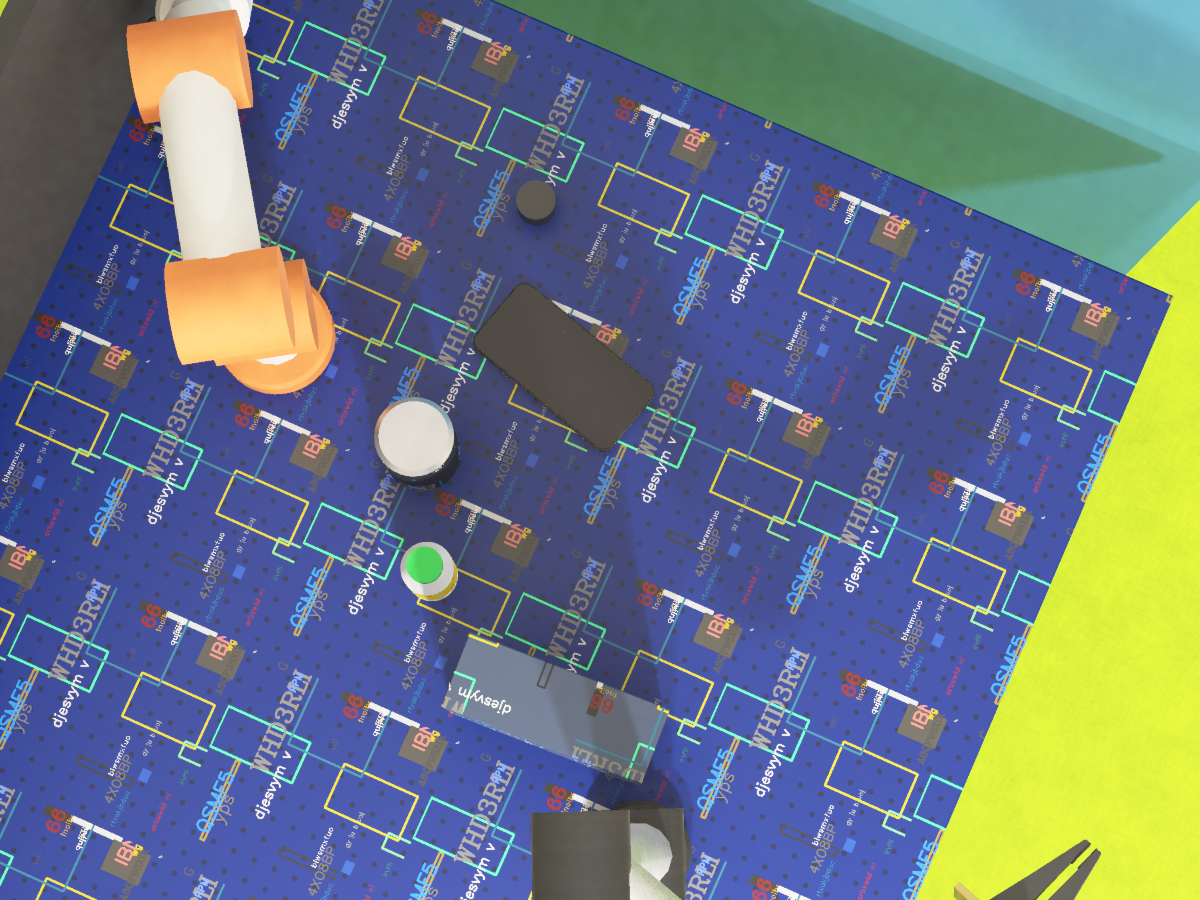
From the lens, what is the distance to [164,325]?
252.2 cm

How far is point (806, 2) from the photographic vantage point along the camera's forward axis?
8.823 ft

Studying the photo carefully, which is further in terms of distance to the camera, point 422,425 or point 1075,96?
point 1075,96

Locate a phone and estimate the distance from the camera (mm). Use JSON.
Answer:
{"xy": [563, 367], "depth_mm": 2509}

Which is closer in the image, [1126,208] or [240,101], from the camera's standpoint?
[240,101]

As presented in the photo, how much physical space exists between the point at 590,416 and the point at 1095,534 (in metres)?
1.088

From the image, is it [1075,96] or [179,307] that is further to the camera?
[1075,96]

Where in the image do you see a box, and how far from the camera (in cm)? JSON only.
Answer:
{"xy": [555, 709], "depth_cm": 227.3}

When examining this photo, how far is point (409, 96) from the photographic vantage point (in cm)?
254.7

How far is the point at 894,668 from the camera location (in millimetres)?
2485

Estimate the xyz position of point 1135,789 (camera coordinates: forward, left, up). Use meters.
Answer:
(3.372, -0.623, -0.395)

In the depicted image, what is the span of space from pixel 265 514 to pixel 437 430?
205mm

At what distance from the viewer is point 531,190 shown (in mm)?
2509

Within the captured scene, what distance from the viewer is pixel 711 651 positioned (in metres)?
2.487

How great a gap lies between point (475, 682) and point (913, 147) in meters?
0.987

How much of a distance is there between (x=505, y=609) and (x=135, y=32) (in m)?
0.597

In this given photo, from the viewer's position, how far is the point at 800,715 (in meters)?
2.480

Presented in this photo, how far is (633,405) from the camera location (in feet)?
8.218

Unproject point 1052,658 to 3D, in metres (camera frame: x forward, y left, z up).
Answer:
(3.391, -0.530, -0.244)
